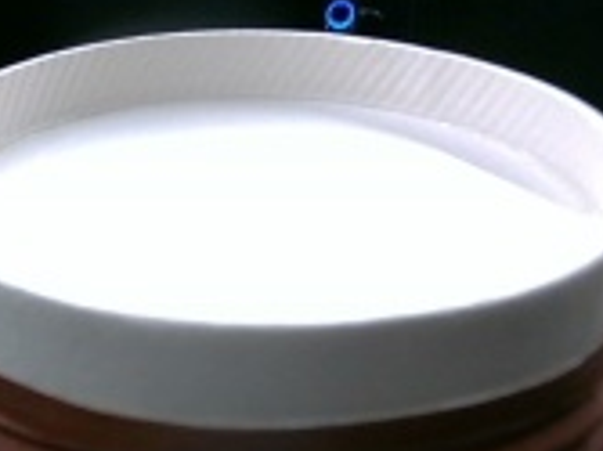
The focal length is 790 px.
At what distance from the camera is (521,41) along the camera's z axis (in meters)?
1.449

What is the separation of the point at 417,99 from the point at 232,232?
36 millimetres

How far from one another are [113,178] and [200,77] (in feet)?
0.095

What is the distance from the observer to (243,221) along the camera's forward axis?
0.076m

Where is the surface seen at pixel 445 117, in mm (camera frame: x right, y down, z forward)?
(16, -13, 98)

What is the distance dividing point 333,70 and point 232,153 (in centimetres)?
2.4

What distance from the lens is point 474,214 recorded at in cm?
8.1

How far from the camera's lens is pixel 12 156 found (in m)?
0.084

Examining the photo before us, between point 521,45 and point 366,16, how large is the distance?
0.988 ft

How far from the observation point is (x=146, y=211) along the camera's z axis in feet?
0.250

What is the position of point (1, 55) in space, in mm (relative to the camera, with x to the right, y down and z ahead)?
(-474, -271, 1196)

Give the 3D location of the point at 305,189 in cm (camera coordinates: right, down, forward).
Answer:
(0.0, -0.4, 8.3)

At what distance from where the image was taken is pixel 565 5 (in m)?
1.405

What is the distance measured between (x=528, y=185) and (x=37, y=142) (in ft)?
0.176

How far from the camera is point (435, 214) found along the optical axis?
0.080 metres

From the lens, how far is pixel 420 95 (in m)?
0.100

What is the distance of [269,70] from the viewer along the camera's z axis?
0.107 meters

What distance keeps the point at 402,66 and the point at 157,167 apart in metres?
0.035
